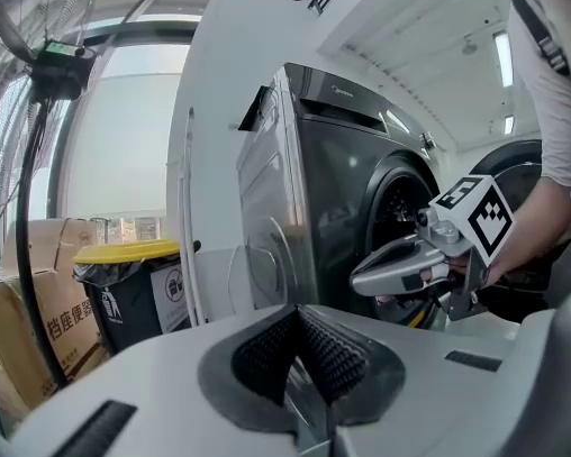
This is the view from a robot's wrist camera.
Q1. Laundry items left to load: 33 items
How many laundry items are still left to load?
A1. 33 items

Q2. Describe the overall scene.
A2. A dark front-loading washing machine stands with its door open in a bright, white-walled room. A person on the right holds a gripper device near the machine's opening, while a bin and cardboard boxes sit on the left. The jaws of the gripper carrying the camera are in the foreground.

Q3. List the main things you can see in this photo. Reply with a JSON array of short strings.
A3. ["washing machine", "trash bin", "cardboard boxes", "hand-held gripper", "person's arm", "white cube with black and white markers", "gripper jaws", "ceiling lights", "white wall", "window"]

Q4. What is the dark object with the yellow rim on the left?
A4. It is a trash bin with a black bag lining it.

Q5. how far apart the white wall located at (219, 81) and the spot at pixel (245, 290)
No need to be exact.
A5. 1246 mm.

